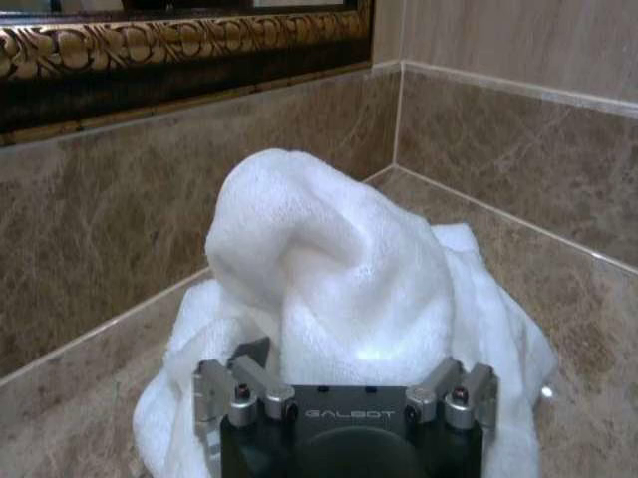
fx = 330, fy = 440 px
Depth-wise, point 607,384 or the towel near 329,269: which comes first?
towel near 329,269
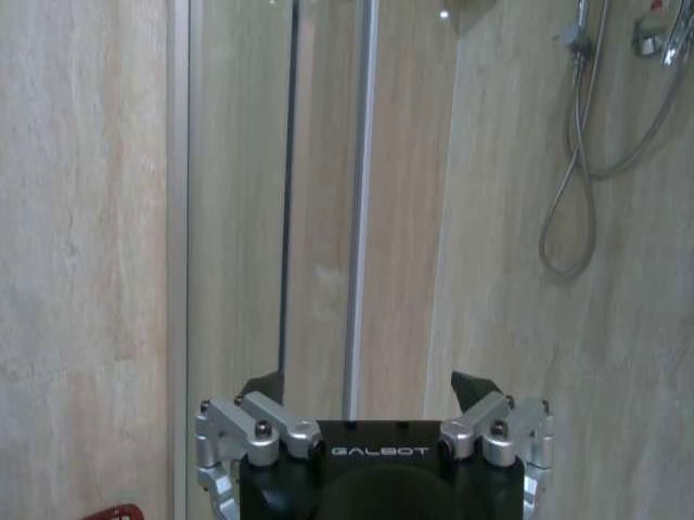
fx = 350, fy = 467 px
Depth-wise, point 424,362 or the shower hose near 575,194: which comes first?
shower hose near 575,194
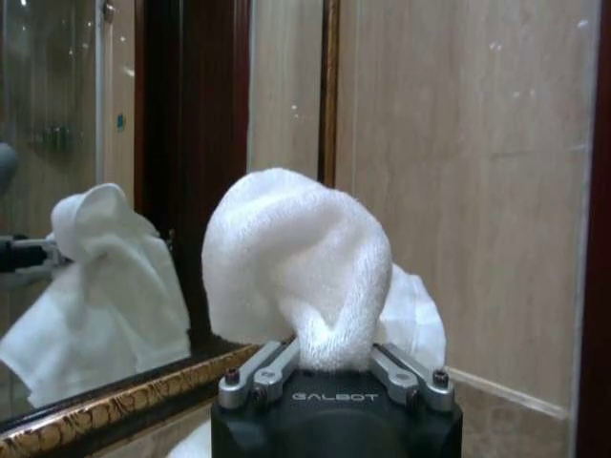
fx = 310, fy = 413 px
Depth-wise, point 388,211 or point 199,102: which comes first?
point 388,211
